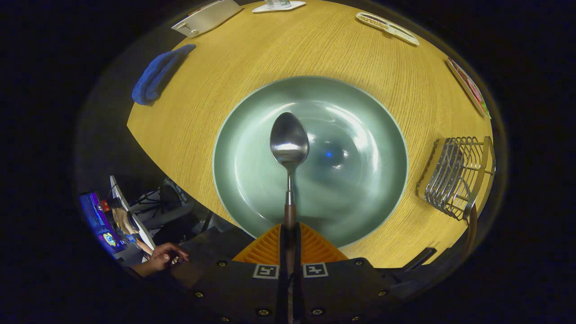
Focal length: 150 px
Given 6.5 cm, is the green plate seen at 360,202 nearer the camera than that? -> No
Given 40 cm, is the round wooden table seen at 252,67 nearer the camera than that? -> Yes
Given 7.2 cm, is the spoon seen at 289,148 nearer the camera than that? -> No
Given 40 cm, is pixel 327,208 nearer the camera than that? -> Yes
